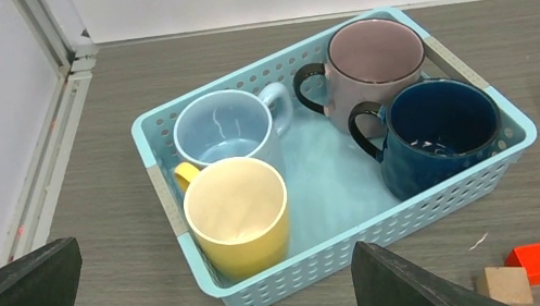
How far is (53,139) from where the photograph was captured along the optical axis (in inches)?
23.08

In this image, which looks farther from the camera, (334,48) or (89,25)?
(89,25)

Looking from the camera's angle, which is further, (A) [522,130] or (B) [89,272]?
(B) [89,272]

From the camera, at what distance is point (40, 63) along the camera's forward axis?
2.143 ft

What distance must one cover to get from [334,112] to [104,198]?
0.859 feet

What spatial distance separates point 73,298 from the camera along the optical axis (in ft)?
0.44

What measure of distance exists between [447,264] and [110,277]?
0.31 m

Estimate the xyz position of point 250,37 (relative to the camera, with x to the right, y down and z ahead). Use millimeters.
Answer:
(-28, -151, 637)

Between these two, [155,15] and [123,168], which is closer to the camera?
[123,168]

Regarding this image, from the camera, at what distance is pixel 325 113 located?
0.51 meters

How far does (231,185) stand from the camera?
1.241 feet

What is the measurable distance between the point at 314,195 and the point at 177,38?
1.040ft

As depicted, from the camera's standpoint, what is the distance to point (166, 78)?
60.7 cm

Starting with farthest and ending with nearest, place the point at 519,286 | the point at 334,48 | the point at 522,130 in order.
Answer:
the point at 334,48 > the point at 522,130 > the point at 519,286

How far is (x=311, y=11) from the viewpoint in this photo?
659 millimetres

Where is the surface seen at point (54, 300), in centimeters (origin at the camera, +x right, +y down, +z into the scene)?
(-5.9, 4.0, 12.0)

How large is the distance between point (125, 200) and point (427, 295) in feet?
1.45

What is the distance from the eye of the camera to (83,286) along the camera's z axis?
1.437 ft

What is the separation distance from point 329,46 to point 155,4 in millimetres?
295

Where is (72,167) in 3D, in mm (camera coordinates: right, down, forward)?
(-233, 16, 533)

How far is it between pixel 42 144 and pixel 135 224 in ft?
0.74

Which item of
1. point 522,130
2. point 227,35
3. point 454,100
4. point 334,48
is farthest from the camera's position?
point 227,35

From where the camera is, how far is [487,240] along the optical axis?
16.92 inches
